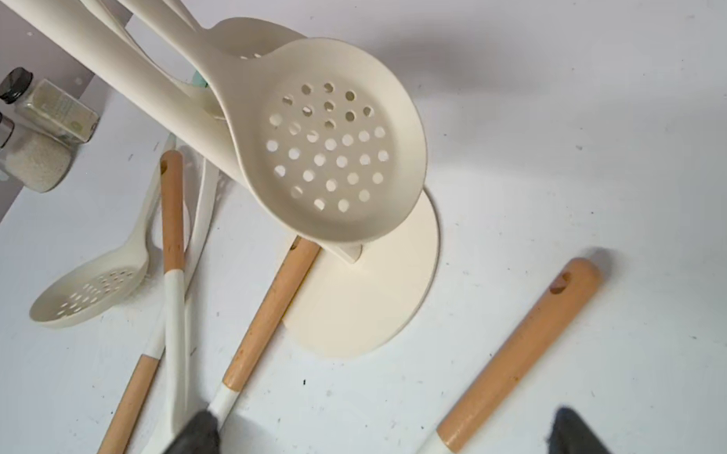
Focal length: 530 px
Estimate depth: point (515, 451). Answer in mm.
It's about 310 mm away.

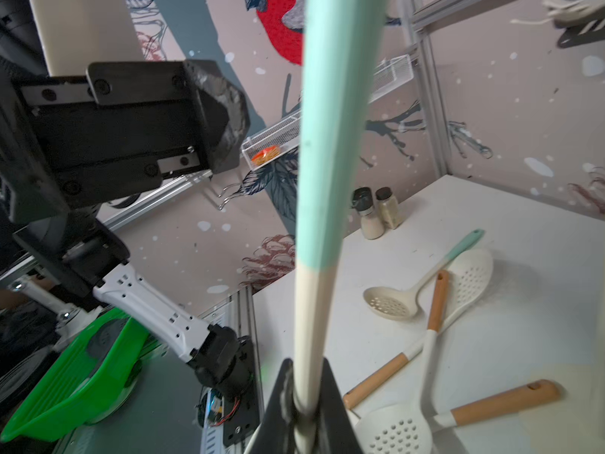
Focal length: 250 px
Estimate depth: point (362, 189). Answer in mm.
It's about 696 mm away.

